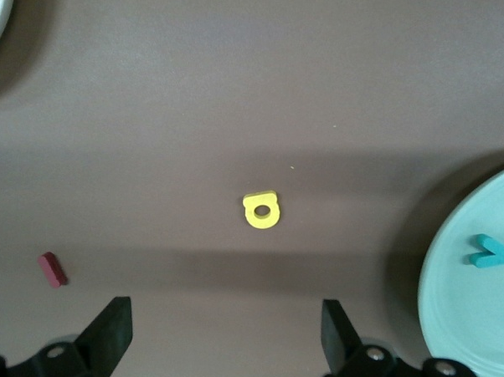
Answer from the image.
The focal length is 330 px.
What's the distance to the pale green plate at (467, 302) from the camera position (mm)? 238 millimetres
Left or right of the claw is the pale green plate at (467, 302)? Right
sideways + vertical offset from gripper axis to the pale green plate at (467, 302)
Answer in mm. Right by 172 millimetres, down by 33 millimetres
